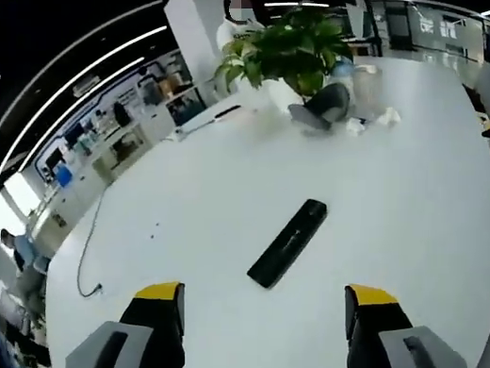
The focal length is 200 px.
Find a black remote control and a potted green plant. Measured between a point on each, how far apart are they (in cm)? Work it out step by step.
Black remote control: at (287, 242), depth ≈ 26.7 cm
Potted green plant: at (285, 48), depth ≈ 38.3 cm
Offset across the image ≈ 39.7 cm
Depth offset = 38.3 - 26.7 = 11.6 cm
Straight-line distance = √(offset across the image² + depth offset²) = √(39.7² + 11.6²) = 41.4 cm
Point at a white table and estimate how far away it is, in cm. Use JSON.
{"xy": [409, 217], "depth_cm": 23.6}
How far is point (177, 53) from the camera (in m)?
3.486
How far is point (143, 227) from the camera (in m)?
0.407
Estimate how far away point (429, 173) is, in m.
0.272
